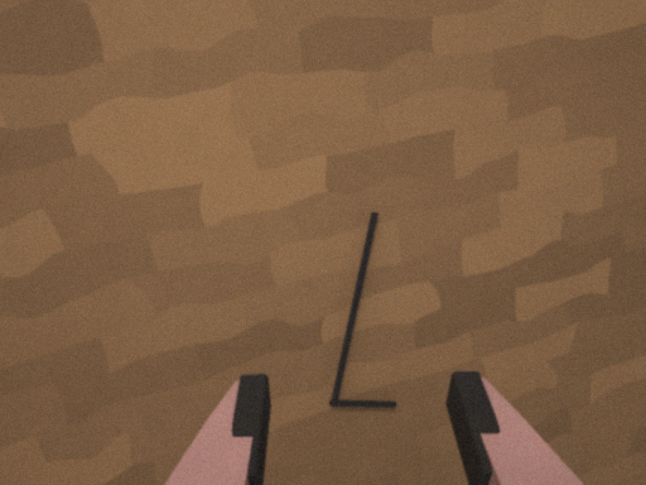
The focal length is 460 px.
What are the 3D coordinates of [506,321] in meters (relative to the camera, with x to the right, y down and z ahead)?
(0.084, 0.036, 0.213)

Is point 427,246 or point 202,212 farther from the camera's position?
point 427,246

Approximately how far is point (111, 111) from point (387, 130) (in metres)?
0.096

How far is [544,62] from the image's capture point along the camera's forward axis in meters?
0.186

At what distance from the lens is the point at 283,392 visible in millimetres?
190

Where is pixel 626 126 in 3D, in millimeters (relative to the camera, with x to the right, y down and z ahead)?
(134, -51, 205)

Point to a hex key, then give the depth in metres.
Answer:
(350, 329), 0.189 metres

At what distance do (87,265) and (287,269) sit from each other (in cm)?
6.9

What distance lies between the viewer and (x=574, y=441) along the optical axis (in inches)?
9.61

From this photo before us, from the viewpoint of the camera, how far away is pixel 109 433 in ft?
0.573

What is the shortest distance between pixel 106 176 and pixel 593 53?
0.195 m

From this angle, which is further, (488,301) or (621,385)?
(621,385)

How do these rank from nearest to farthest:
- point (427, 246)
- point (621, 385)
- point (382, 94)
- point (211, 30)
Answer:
1. point (211, 30)
2. point (382, 94)
3. point (427, 246)
4. point (621, 385)

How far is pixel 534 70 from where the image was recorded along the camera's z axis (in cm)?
18.6

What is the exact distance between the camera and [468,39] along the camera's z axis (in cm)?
17.6

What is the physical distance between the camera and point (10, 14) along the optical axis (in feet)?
0.446

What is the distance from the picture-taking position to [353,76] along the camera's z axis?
0.549 ft

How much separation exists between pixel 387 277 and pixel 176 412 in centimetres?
9.9
